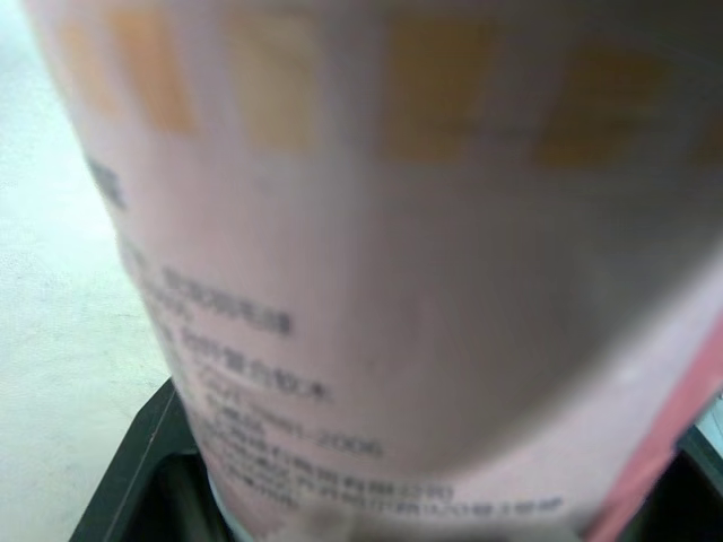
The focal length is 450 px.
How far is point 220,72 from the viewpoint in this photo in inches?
2.55

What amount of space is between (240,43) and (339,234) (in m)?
0.031

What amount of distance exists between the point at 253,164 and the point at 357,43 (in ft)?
0.073

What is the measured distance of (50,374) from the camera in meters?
0.117

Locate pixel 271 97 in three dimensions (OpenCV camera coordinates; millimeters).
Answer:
(-13, -25, 63)

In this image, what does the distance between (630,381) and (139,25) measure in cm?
9.1

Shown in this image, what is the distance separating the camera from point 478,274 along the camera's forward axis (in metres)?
0.055

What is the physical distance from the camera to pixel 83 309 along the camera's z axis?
0.126 metres

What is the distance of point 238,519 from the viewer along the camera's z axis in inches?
2.45

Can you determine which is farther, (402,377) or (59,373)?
(59,373)

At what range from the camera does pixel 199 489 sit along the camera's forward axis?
6.1 cm

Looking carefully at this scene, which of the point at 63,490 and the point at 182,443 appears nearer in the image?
the point at 182,443

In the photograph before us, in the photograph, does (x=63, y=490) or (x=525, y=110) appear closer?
(x=525, y=110)

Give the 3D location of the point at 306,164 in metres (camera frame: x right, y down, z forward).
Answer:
(-0.008, -0.015, 0.062)

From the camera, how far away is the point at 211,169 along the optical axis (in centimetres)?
6.9

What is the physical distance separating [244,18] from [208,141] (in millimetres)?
18

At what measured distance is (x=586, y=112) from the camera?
2.09 inches

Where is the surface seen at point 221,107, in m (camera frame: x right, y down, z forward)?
(-0.021, -0.025, 0.066)

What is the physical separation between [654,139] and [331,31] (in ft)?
0.139

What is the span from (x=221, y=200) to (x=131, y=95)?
29 millimetres

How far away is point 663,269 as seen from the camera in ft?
0.187
